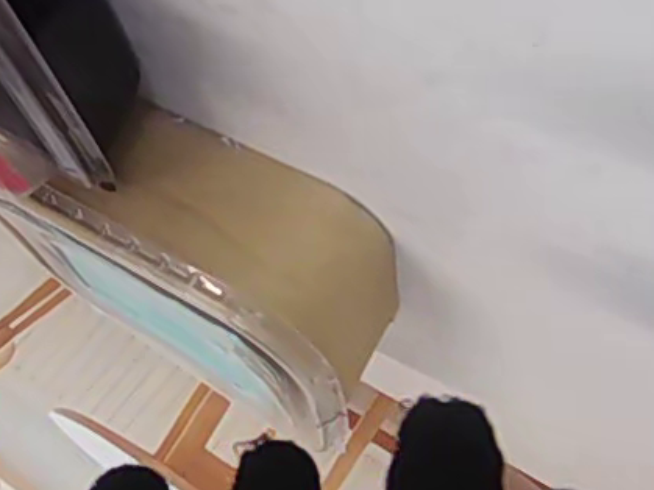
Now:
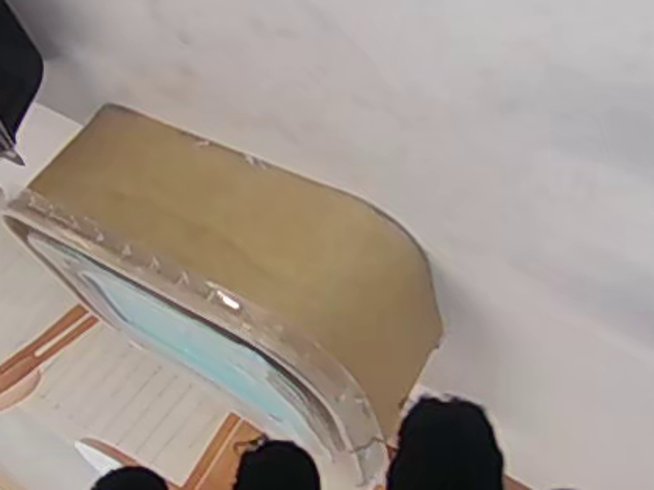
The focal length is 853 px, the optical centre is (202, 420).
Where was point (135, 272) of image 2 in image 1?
[113, 252]
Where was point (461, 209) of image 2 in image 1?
[411, 184]
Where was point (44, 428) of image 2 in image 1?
[21, 399]
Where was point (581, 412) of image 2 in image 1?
[529, 377]
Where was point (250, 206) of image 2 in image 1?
[216, 181]
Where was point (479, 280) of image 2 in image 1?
[431, 251]
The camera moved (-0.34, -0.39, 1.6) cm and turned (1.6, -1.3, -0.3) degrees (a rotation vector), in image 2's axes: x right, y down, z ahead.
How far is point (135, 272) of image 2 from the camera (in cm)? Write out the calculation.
Same point in image 1: (113, 252)
Lens distortion: small
Without the rotation = (113, 252) rotated by (-1.6, 1.3, 0.3) degrees = (134, 277)
Parallax in y = 277 - 272 = 5 px, too small to triangulate
Depth by eye ≈ 27.1 cm
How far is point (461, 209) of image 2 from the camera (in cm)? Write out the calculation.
Same point in image 1: (411, 184)
Lens distortion: small
Without the rotation = (411, 184) rotated by (-1.6, 1.3, 0.3) degrees = (431, 209)
Parallax in x = 431 - 461 = -30 px
Pixels from centre = 431 - 202 = 229 px
Depth = (focal length · move right - pixels from centre · move ahead) / parallax = (853 · (-0.34) - 229 · 1.6) / (-30) = (-290.02 - 366.4) / (-30) = -656.42 / (-30) = 21.9 cm
